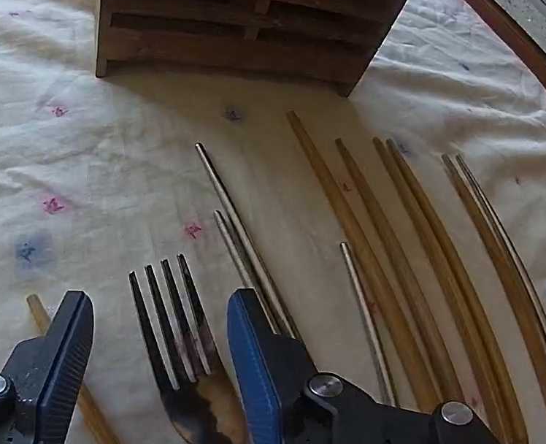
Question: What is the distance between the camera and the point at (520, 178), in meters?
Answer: 0.285 meters.

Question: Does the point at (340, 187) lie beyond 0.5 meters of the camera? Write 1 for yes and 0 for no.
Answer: 0

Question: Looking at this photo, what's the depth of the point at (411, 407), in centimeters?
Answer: 15.9 centimeters.

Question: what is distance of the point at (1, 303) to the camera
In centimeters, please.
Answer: 11.9 centimeters.

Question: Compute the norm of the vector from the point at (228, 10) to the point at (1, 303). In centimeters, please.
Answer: 14.7 centimeters.

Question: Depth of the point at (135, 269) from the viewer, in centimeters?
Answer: 14.5 centimeters.

